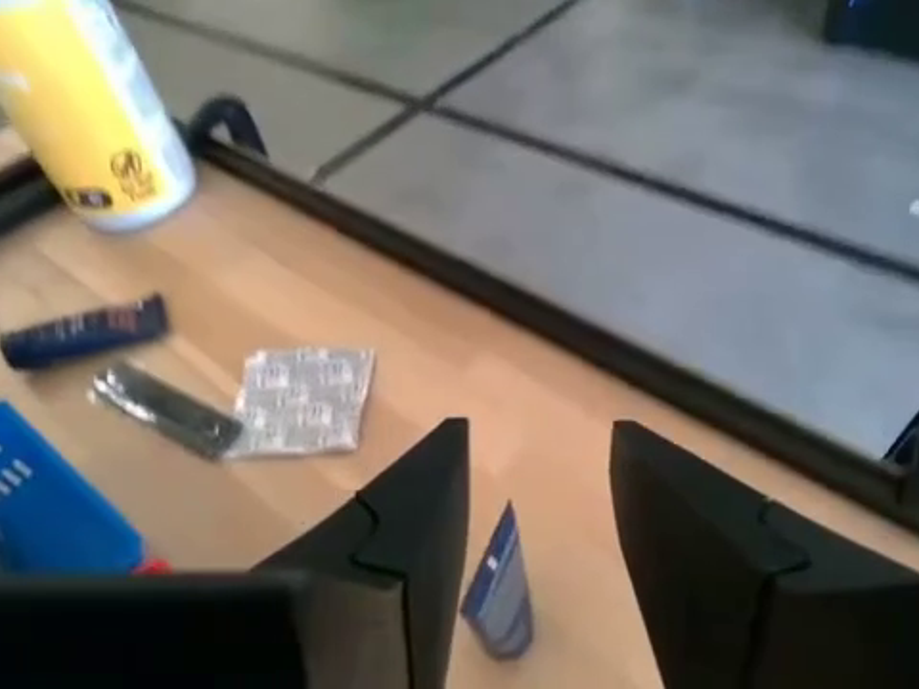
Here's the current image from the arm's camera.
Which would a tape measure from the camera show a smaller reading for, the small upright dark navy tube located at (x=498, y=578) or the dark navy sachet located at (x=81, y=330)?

the small upright dark navy tube

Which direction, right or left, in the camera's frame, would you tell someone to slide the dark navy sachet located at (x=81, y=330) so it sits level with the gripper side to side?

right

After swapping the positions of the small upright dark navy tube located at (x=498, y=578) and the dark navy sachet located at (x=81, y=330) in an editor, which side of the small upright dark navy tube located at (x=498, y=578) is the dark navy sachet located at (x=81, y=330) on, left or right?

right

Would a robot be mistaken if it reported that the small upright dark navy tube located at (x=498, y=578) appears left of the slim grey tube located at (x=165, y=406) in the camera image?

yes

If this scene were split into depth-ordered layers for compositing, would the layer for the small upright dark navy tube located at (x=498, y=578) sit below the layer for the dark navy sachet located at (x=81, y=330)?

no

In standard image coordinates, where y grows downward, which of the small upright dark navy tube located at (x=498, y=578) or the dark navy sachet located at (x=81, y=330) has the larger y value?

the small upright dark navy tube

